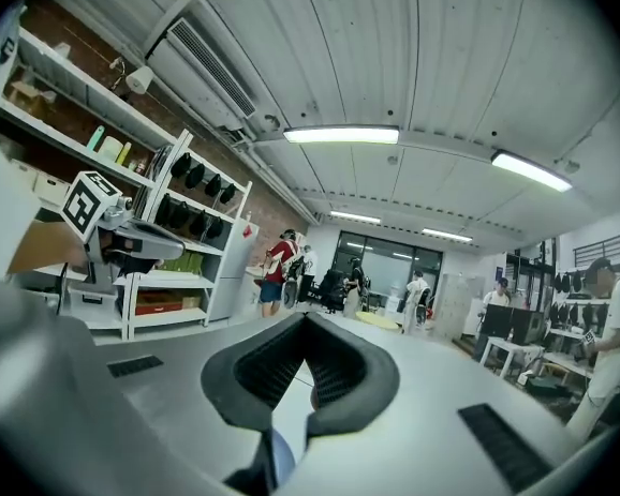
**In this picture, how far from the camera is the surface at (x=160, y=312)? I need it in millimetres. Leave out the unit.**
1363

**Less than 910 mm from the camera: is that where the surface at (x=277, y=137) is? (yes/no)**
No.

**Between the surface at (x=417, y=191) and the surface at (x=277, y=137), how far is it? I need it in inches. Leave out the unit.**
100.5

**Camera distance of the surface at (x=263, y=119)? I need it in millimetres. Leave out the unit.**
1828

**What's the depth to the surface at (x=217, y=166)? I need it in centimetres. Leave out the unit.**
211.1

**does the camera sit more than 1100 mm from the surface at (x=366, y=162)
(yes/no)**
Yes.

